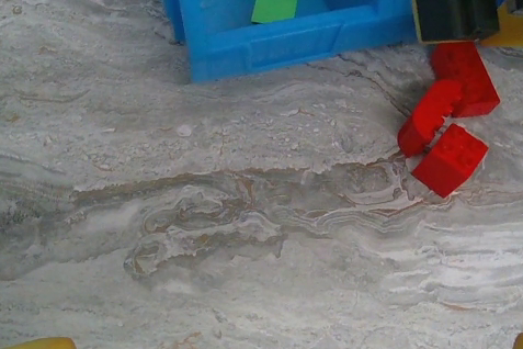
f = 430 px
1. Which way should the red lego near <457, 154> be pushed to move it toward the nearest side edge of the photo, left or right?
right
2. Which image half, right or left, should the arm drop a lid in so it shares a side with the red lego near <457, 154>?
right
